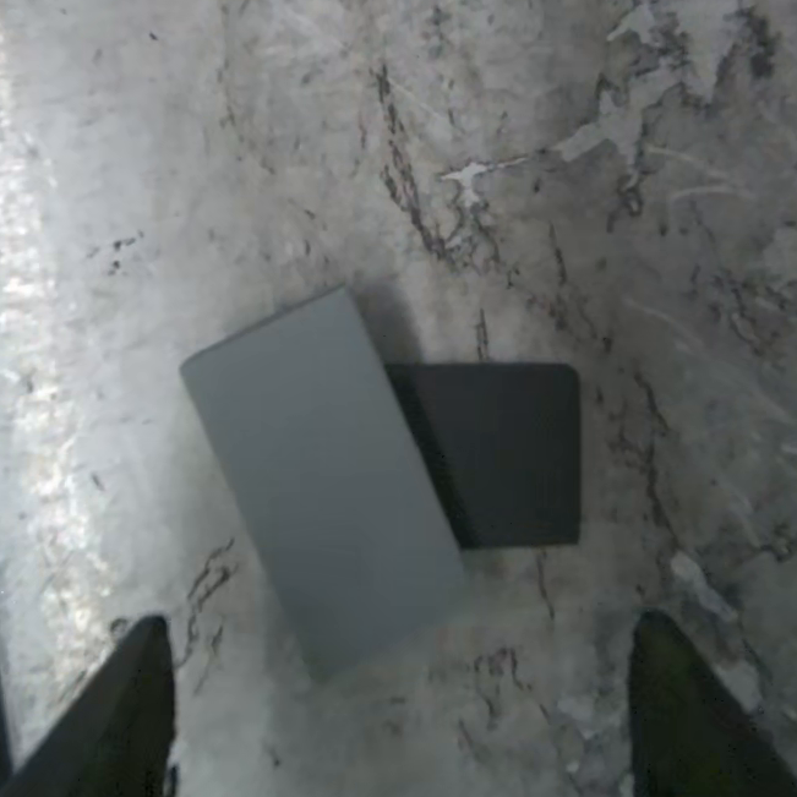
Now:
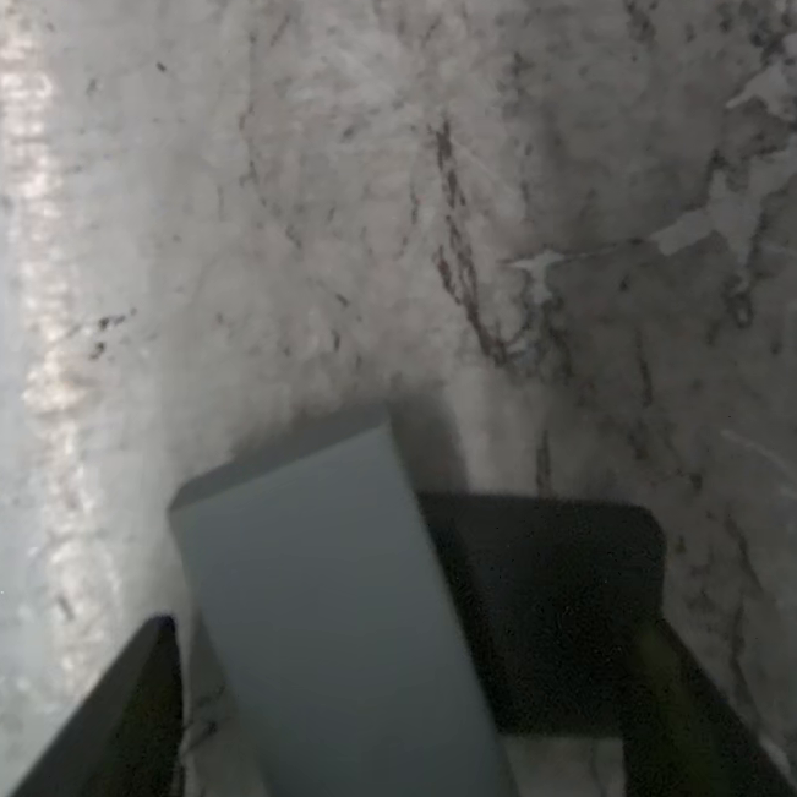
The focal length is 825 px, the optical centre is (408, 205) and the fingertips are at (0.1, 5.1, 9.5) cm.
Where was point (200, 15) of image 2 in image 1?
out of view
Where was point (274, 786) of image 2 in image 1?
[279, 588]
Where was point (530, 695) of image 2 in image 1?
[484, 519]
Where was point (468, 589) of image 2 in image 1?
[429, 439]
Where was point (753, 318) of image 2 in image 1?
[642, 207]
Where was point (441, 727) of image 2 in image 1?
[406, 528]
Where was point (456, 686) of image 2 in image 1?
[424, 512]
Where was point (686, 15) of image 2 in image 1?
out of view
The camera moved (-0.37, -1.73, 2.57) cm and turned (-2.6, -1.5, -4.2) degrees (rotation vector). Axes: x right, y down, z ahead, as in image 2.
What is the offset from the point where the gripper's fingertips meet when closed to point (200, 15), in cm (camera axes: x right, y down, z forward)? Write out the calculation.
Same point in image 1: out of view, so can't triangulate
Depth by eye: about 10.5 cm
Right of the camera = (x - centre x) * depth / focal length = (200 - 408) * 10.5 / 825 = -2.6 cm
Down from the camera = (y - centre y) * depth / focal length = (15 - 205) * 10.5 / 825 = -2.4 cm
From the fingertips = (right, down, depth) - fingertips = (-2.6, -2.4, 10.5) - (0.1, 5.1, 9.5) = (-2.7, -7.5, 1.0) cm
If I closed now, would that point be between the fingertips? no
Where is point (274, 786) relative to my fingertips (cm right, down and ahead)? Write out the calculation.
Same point in image 1: (279, 588)
Lens distortion: small
With the camera's turn undone = (279, 588) rotated by (2.6, 1.5, 4.2) degrees = (278, 533)
Disparity in y = 533 - 786 = -253 px
Pixels from centre = 533 - 205 = 328 px
Depth = (focal length * move down - pixels from centre * move ahead) / disparity = (825 * (-1.73) - 328 * 2.57) / (-253) = (-1427.25 - 842.96) / (-253) = -2270.21 / (-253) = 9.0 cm
Right of the camera: about -1.4 cm
Down from the camera: about 5.9 cm
From the fingertips = (right, down, depth) - fingertips = (-1.4, 5.9, 9.0) - (0.1, 5.1, 9.5) = (-1.5, 0.8, -0.5) cm
If I closed now, would that point be between the fingertips? yes
